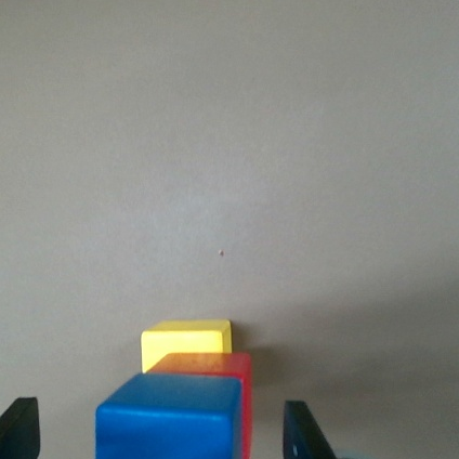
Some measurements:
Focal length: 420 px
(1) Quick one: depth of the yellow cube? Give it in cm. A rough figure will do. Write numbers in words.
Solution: twenty-five centimetres
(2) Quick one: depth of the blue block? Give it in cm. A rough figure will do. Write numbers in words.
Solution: fifteen centimetres
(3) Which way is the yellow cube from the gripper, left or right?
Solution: right
